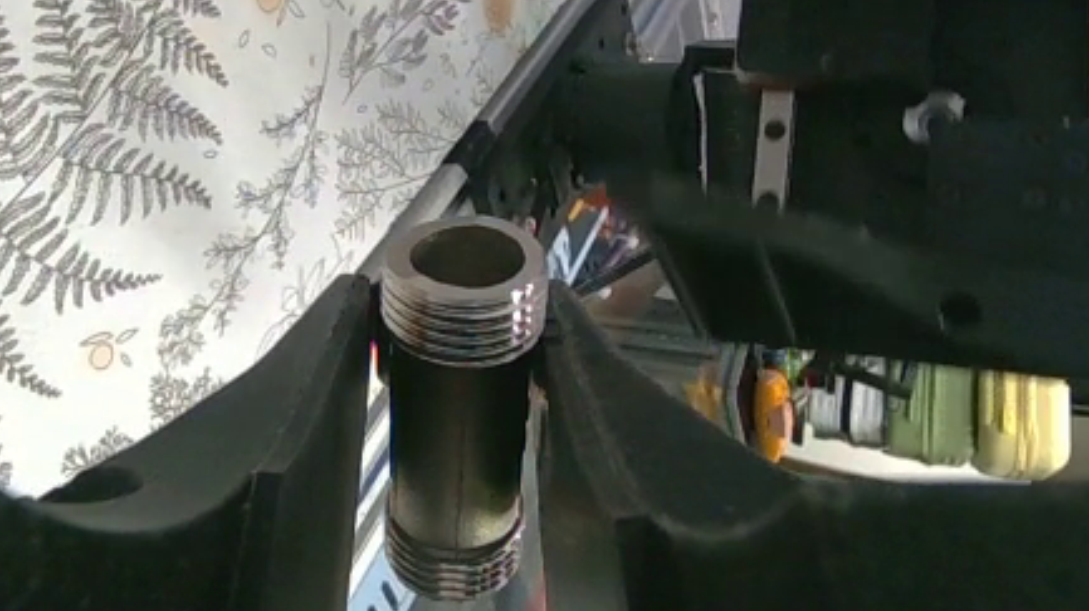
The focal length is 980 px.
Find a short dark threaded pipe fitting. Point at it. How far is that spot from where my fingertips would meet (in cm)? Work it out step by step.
Where the fingertips would meet: at (446, 293), depth ≈ 14.9 cm
Short dark threaded pipe fitting: at (461, 461), depth ≈ 12.5 cm
Ahead = object depth - fingertip depth = 12.5 - 14.9 = -2.4 cm
Right of the fingertips ≈ 0.3 cm
Down from the fingertips ≈ 1.8 cm
Distance = √(ahead² + right² + down²) = √((-2.4)² + 0.3² + 1.8²) = 3.0 cm
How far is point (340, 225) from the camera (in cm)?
35.4
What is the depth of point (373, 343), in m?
0.130
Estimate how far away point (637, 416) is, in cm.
9.1
